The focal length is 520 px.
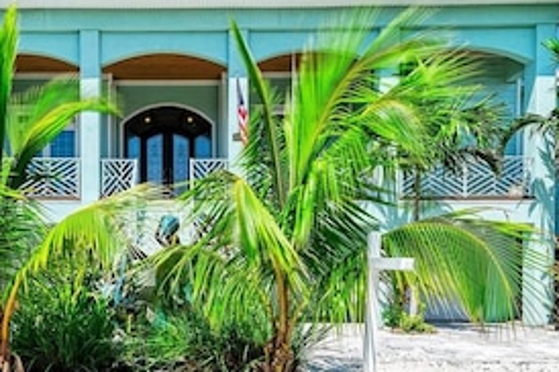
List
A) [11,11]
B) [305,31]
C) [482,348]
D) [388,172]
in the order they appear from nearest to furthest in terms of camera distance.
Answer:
[11,11] → [388,172] → [482,348] → [305,31]

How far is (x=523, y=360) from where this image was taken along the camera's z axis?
27.5 ft

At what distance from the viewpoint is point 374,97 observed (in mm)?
4473

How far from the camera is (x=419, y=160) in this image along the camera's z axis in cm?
490

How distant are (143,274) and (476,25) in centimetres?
946

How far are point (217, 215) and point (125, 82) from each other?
989 centimetres

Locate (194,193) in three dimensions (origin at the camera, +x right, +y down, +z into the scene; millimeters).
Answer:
(-783, 61, 4566)

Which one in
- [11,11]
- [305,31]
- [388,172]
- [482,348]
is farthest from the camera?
[305,31]

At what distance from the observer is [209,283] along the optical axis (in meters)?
4.39

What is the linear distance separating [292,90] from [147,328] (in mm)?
3124

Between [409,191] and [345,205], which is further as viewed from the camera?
[409,191]

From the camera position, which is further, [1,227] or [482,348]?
[482,348]

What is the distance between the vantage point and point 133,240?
5007 mm

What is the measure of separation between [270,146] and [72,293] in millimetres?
2443

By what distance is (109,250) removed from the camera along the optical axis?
3.92 metres

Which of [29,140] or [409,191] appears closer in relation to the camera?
[29,140]

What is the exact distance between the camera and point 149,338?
219 inches

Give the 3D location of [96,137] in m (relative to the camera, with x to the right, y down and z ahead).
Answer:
(-3.81, -1.00, 10.26)

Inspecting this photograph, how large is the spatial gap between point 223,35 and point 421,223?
7.63 m

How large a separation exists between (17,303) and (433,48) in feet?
13.8

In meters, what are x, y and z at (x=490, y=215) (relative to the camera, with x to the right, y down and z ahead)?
(4.07, 0.61, 11.95)

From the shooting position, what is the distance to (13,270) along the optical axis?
4.45 metres

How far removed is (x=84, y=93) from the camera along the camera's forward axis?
1031cm
